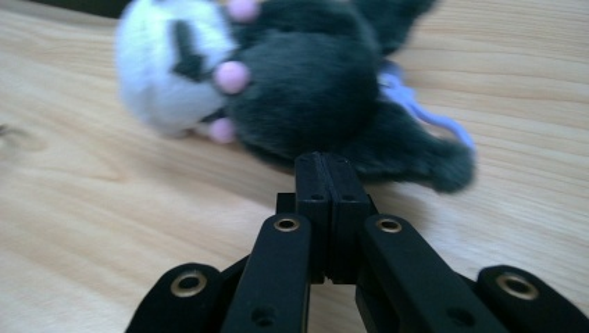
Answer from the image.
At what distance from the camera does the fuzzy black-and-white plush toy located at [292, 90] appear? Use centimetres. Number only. 10.0
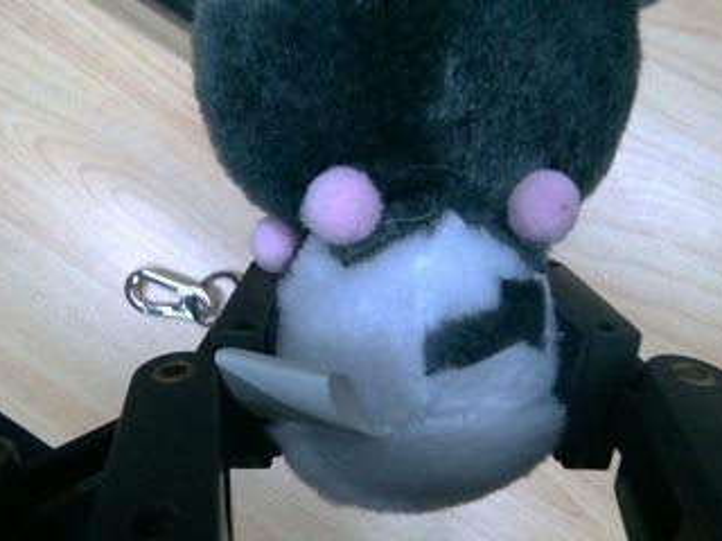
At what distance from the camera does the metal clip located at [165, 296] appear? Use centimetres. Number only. 25.9
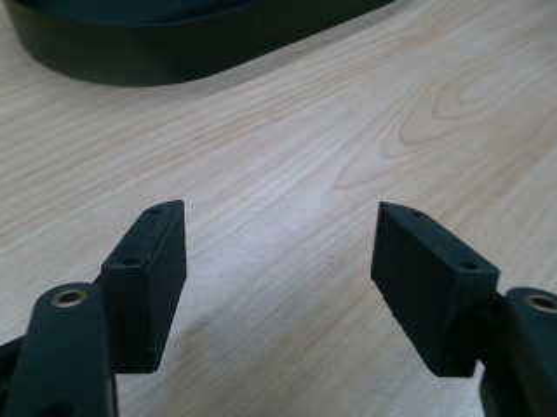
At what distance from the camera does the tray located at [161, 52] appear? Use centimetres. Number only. 17.2
